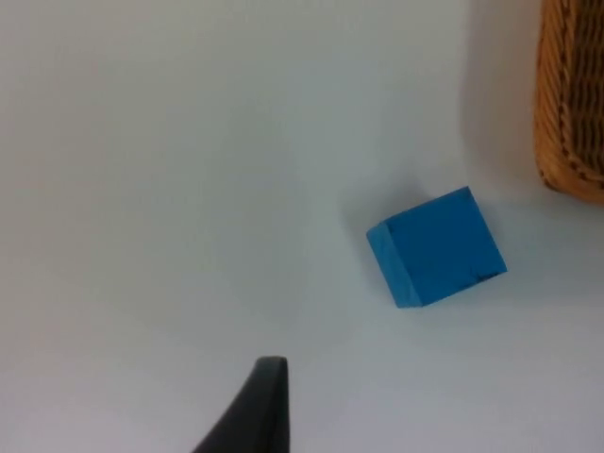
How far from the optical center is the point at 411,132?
35.7 centimetres

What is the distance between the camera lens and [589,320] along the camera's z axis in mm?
349

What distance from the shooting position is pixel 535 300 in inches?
13.67

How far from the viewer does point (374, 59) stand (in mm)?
362

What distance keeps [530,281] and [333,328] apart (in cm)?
12.3

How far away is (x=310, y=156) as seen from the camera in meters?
0.347

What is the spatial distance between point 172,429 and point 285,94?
0.665ft

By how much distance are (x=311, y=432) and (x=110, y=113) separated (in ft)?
0.704

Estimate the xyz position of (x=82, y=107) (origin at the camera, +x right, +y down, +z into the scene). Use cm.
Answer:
(-12.9, -7.5, 33.7)

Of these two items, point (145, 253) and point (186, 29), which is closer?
point (145, 253)

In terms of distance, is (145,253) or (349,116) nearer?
(145,253)

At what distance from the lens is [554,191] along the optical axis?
0.358 metres

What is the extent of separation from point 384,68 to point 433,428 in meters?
0.217

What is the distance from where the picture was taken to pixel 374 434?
324 mm

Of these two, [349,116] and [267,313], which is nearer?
[267,313]

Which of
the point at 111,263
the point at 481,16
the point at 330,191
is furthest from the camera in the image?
the point at 481,16

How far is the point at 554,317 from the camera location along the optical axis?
34.7 cm

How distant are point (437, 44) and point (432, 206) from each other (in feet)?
0.418

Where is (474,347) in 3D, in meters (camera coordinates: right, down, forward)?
(0.098, 0.064, 0.338)

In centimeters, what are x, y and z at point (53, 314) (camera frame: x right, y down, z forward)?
(-13.7, 4.2, 31.6)

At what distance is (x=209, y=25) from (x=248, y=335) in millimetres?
189

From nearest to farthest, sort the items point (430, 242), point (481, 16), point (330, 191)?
point (430, 242) → point (330, 191) → point (481, 16)

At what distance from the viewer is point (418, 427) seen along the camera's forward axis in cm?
32.7
